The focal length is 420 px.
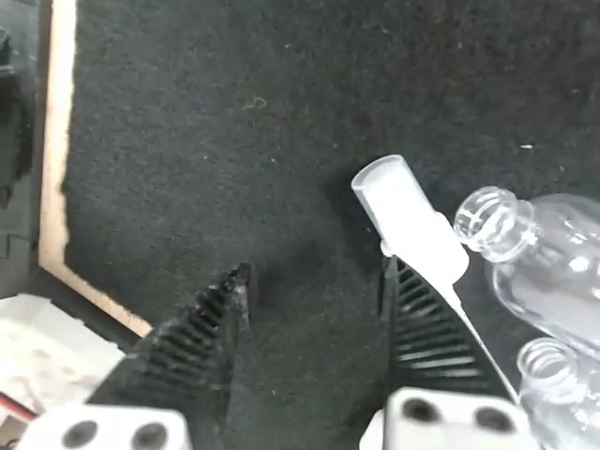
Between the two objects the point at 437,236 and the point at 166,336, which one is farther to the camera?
the point at 437,236

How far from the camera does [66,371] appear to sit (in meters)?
0.15

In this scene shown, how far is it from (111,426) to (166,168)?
0.08m

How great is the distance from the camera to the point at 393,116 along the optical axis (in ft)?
0.42

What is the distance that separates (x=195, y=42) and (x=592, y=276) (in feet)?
0.44

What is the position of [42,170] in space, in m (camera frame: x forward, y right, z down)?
(0.137, -0.081, -0.016)

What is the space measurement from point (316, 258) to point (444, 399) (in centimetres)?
7.7

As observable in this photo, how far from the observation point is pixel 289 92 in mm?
126

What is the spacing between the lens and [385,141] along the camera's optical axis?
13.2cm

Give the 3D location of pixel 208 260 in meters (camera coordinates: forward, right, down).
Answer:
(0.150, -0.031, 0.014)

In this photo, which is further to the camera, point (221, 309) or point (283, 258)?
point (283, 258)

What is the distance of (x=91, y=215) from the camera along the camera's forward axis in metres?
0.14

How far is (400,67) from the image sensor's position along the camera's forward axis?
4.85 inches

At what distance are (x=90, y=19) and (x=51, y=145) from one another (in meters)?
0.04

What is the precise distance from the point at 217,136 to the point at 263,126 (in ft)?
0.05

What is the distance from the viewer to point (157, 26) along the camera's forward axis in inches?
4.64

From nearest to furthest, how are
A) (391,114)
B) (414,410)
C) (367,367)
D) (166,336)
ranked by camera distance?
(414,410), (166,336), (391,114), (367,367)

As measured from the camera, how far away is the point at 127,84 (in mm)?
125

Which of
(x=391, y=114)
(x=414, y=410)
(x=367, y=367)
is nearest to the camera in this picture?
(x=414, y=410)

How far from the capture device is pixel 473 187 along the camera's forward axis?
140mm

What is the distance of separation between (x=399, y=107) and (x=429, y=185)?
0.092 ft

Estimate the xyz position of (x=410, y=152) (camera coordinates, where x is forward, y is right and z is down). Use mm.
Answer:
(134, 36, -22)
